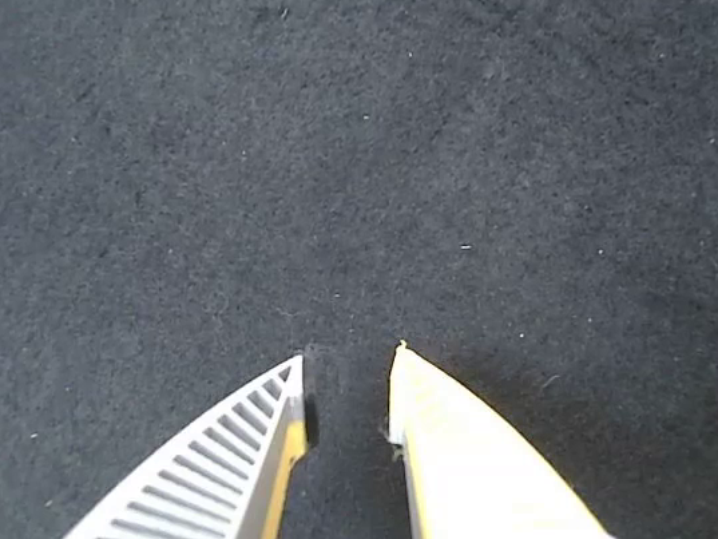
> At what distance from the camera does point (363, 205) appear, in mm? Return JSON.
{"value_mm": 157}
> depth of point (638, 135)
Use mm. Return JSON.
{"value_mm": 158}
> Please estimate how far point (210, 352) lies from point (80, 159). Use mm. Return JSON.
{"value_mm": 63}
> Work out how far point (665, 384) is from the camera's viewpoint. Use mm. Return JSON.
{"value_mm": 146}
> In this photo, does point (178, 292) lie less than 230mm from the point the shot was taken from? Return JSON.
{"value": true}
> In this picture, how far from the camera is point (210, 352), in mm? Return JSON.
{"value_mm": 151}
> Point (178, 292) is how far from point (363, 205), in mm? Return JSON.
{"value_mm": 52}
